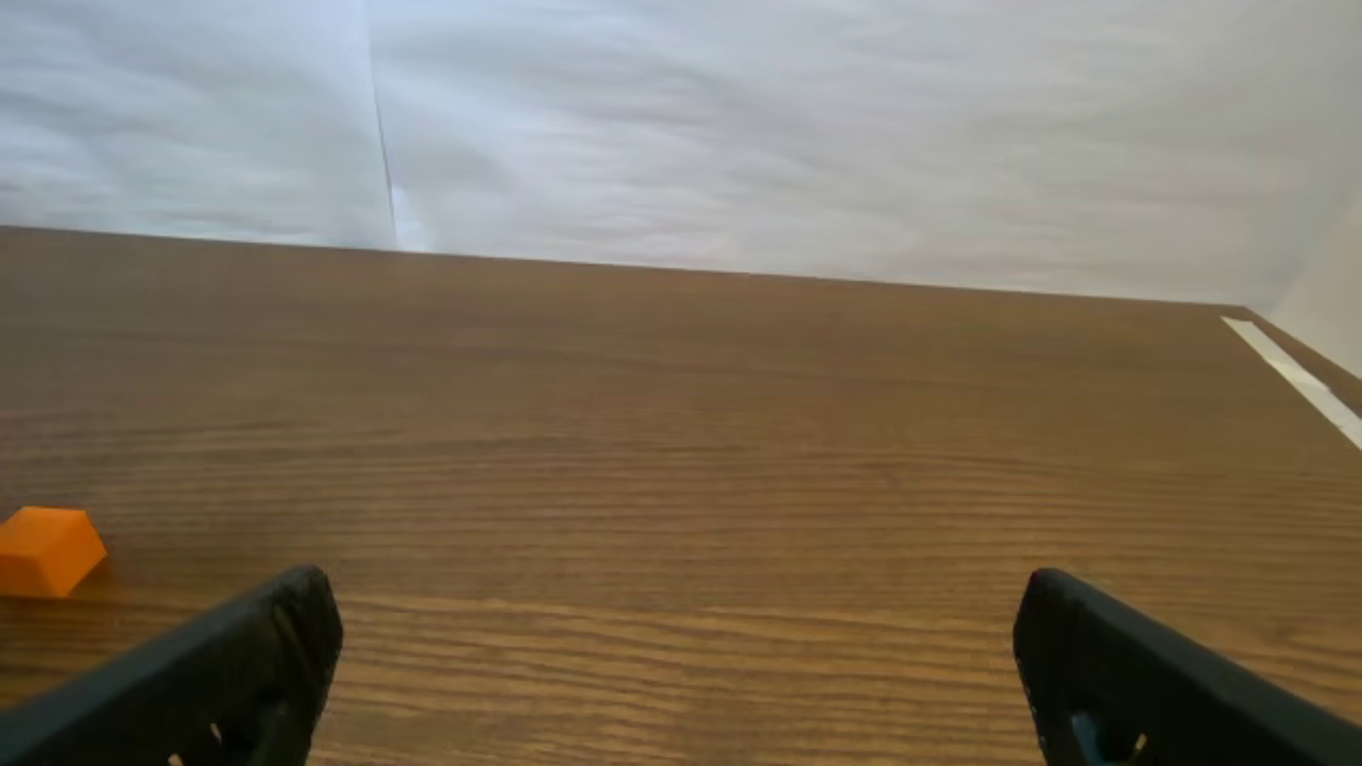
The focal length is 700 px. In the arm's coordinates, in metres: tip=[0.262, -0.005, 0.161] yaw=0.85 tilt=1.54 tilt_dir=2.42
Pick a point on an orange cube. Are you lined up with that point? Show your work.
Orange cube: at (50, 539)
Where the gripper would land if lowered vertically: below the image
Offset right in the image ≈ -0.256 m
Offset up in the image ≈ 0.141 m
Image right, in the arm's axes = (cos(yaw), sin(yaw)) = (cos(0.85), sin(0.85)) = (0.660, 0.751)
Image up, in the arm's axes = (-sin(yaw), cos(yaw)) = (-0.751, 0.660)
Move = offset right * image right + offset up * image up = -0.256 * (0.660, 0.751) + 0.141 * (-0.751, 0.660) = (-0.275, -0.099) m
Target = tip + move = (0.262, -0.005) + (-0.275, -0.099) = (-0.013, -0.104) m
Distance to move = sqrt((-0.275)^2 + (-0.099)^2) = 0.292 m
Lined up (within 0.02 m)? 0.292 >= 0.02, so no
